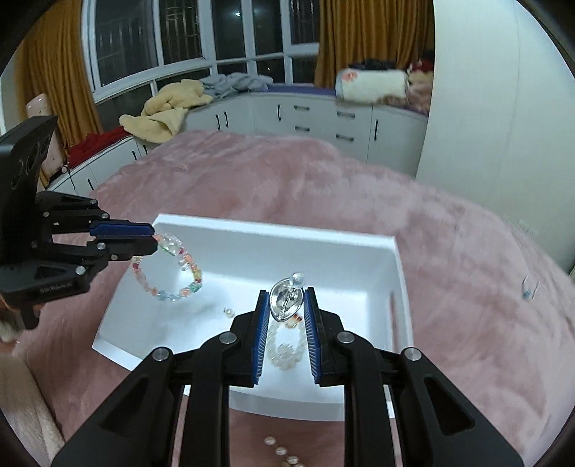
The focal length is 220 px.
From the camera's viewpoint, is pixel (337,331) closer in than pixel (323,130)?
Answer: Yes
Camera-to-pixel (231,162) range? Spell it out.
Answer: Four hundred seventy-five millimetres
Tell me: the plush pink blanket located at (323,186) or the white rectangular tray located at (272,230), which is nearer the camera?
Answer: The white rectangular tray
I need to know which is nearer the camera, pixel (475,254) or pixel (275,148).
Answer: Pixel (475,254)
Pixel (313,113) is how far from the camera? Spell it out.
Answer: One thousand three hundred eighty-five millimetres
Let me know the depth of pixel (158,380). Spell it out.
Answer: Fifty-two millimetres
